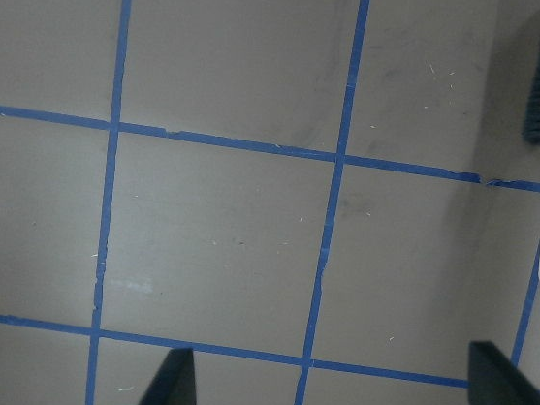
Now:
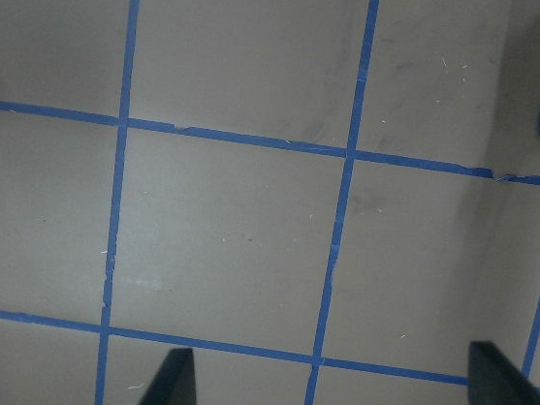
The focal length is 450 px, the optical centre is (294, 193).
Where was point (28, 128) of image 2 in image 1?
[19, 131]
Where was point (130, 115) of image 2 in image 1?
[121, 119]
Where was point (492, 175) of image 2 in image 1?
[478, 180]
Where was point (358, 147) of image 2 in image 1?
[347, 152]
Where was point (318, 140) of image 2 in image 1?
[308, 145]
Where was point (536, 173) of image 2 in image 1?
[521, 178]
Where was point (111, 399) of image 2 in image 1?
[101, 401]
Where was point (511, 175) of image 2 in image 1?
[497, 180]
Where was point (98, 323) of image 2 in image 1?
[88, 325]
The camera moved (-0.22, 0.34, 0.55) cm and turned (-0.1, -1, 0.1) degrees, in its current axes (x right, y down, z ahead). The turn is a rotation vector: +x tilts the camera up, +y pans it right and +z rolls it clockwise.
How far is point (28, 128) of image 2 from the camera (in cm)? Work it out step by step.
In image 1: (19, 131)
Lens distortion: small
Corrected for the turn = (19, 131) rotated by (0.1, 1, -0.1) degrees = (30, 131)
Shift in y = 131 − 128 = 3 px, too small to triangulate
Depth ≈ 48.2 cm
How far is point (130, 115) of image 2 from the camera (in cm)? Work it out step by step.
In image 1: (121, 119)
Lens distortion: small
Corrected for the turn = (121, 119) rotated by (0.1, 1, -0.1) degrees = (130, 119)
Shift in y = 119 − 115 = 4 px, too small to triangulate
Depth ≈ 47.7 cm
